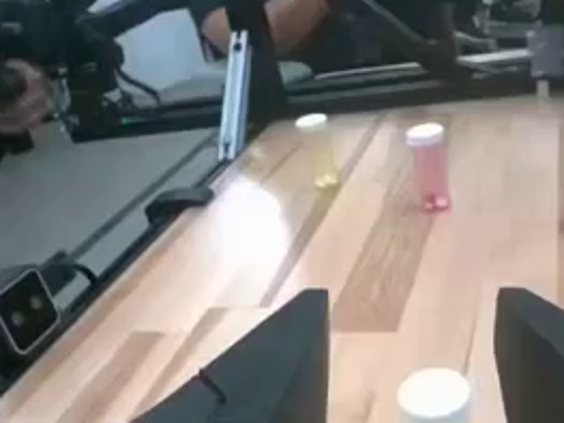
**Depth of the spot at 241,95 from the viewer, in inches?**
30

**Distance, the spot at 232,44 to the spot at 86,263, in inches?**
12

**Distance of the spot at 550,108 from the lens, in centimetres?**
64

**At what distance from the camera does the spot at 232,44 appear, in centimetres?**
78

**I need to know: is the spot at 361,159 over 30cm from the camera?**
Yes

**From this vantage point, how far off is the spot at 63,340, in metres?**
0.48

